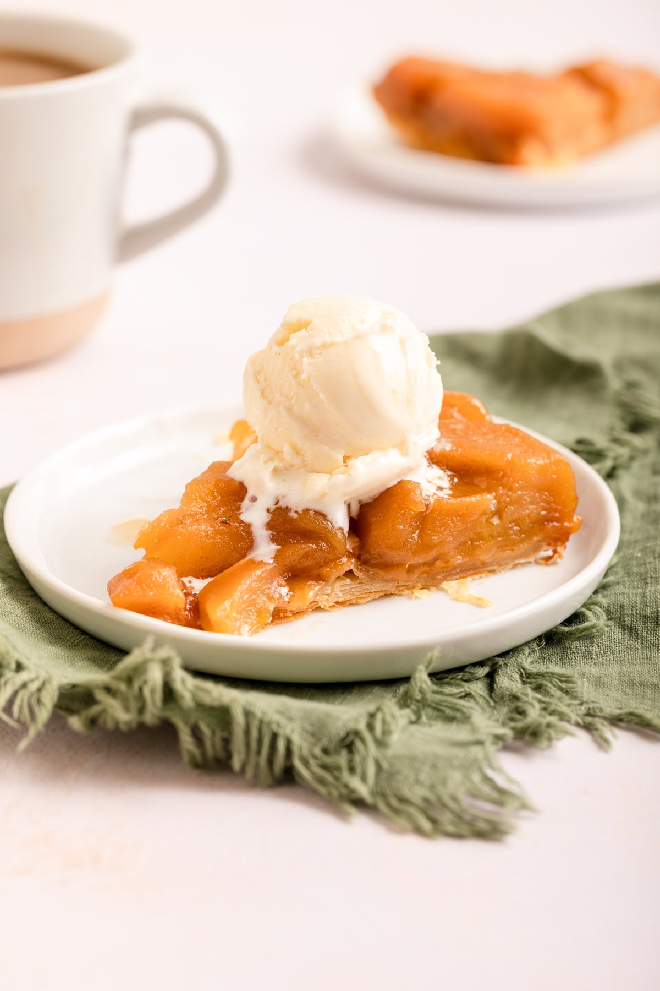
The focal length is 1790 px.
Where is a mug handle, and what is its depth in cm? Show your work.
Position in the image: (196, 205)
Edges: (152, 247), (192, 106)
Apparent size = sqrt((192 - 152)^2 + (247 - 106)^2) = 147 px
Real size ≈ 5.2 cm
Depth = focal length * real size / apparent size = 1790 * 5.2 / 147 = 63.3 cm
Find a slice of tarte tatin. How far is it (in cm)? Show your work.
Position in the image: (377, 543)
Edges: (108, 591), (571, 484)
Apparent size = sqrt((571 - 108)^2 + (591 - 484)^2) = 475 px
Real size ≈ 12.3 cm
Depth = focal length * real size / apparent size = 1790 * 12.3 / 475 = 46.4 cm
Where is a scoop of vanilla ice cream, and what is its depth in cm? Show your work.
Position in the image: (336, 411)
Edges: (253, 556), (396, 310)
Apparent size = sqrt((396 - 253)^2 + (556 - 310)^2) = 285 px
Real size ≈ 7.4 cm
Depth = focal length * real size / apparent size = 1790 * 7.4 / 285 = 46.5 cm
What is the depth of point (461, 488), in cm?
48.2
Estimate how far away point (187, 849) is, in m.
0.397
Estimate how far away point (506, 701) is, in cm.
43.0
